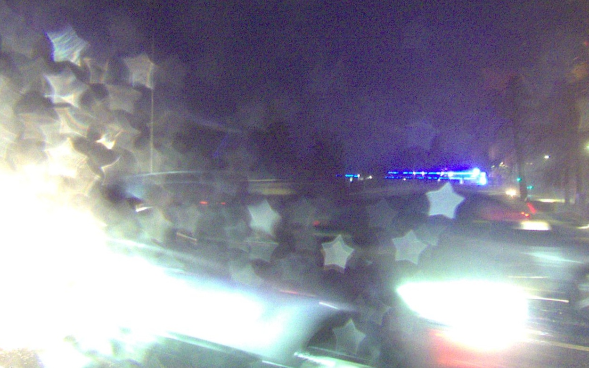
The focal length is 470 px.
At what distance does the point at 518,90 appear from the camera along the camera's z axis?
30.5 m

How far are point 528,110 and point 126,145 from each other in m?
42.8

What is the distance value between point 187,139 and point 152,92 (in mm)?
30911

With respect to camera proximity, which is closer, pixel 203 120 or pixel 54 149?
pixel 203 120

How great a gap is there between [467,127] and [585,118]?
29.2ft

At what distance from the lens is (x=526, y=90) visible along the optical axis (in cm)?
3104

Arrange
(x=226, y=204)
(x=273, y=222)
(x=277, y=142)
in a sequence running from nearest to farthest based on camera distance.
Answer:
(x=226, y=204) → (x=273, y=222) → (x=277, y=142)

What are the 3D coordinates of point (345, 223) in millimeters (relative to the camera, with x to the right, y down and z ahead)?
(406, 307, 3819)

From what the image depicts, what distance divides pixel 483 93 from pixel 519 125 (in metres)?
3.05

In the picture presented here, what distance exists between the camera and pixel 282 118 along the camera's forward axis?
4588 cm

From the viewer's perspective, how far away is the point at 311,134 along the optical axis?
41627mm

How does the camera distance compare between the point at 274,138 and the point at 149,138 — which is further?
the point at 274,138

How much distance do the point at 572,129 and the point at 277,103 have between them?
2449cm

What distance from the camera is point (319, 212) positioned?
4051 mm

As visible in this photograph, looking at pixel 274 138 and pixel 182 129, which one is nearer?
pixel 274 138

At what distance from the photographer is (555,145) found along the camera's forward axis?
29.0 m

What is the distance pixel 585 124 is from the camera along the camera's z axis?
3536 cm

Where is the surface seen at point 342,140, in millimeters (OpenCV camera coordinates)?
(4254, -3756, 42069)

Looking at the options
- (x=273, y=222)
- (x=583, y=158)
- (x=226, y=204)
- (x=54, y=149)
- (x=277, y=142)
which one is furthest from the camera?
(x=54, y=149)

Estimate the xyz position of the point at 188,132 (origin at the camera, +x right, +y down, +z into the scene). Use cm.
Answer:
(-1125, -526, 4913)

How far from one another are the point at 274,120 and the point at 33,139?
35218 mm

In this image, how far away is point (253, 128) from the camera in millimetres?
44322

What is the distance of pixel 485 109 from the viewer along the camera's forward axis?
29.2 metres
